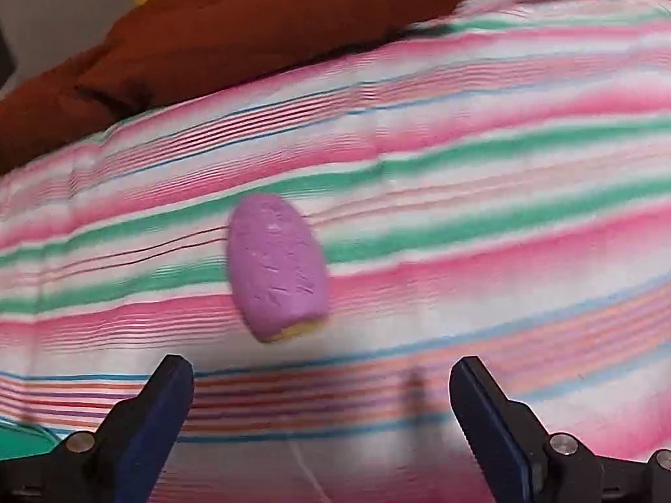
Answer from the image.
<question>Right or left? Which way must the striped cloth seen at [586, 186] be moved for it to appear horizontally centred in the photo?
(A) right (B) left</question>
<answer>B</answer>
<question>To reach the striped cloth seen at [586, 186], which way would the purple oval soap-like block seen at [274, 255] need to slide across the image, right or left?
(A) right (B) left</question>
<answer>A</answer>
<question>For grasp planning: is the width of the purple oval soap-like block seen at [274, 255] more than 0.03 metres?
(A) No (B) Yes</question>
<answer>B</answer>
